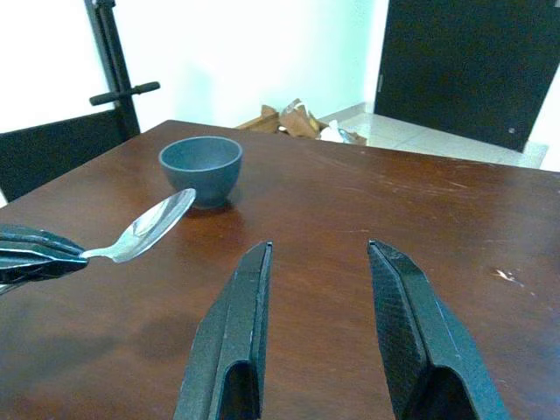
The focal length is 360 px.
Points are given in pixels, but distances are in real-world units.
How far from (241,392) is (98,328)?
0.245 m

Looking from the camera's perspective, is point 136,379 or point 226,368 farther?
point 136,379

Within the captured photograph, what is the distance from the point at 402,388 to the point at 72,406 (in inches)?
8.83

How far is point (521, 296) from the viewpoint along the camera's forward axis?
284mm

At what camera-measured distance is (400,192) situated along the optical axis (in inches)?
16.86

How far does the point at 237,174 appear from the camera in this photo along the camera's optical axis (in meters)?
0.399

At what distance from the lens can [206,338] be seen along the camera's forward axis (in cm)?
7.1

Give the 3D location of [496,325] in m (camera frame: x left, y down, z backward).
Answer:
(-0.160, 0.089, -0.261)

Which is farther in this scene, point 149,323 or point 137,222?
point 149,323

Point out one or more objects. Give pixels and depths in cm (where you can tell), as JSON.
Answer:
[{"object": "grey bowl", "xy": [199, 167]}, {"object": "spoon", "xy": [144, 227], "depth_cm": 17.7}]

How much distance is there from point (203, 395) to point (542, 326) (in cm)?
29.1

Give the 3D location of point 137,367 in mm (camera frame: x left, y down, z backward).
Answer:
(97, 109, -237)

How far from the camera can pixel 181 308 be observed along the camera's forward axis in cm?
27.9

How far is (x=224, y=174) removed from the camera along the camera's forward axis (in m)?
0.376

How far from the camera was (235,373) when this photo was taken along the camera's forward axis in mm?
65

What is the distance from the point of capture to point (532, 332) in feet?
0.835
